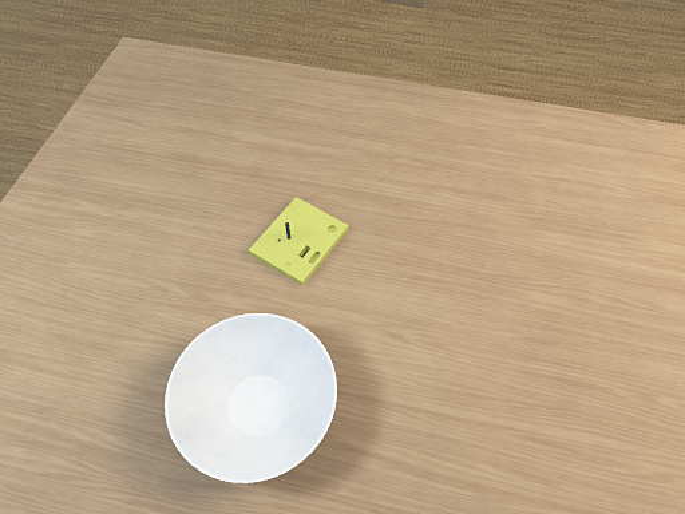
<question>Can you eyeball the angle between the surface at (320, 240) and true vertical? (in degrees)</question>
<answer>90°.</answer>
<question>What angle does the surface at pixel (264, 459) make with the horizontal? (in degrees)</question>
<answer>45°.</answer>
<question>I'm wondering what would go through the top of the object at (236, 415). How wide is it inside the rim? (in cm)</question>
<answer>21.3 centimeters.</answer>
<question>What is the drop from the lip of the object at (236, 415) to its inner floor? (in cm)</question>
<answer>6.5 centimeters.</answer>
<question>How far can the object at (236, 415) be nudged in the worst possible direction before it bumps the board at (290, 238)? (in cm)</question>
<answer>10.5 centimeters.</answer>
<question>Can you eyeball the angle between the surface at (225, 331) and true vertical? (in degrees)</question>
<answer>43°.</answer>
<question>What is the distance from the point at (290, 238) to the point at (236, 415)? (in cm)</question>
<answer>29.4 centimeters.</answer>
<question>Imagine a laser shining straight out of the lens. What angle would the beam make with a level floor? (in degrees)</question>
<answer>58°.</answer>
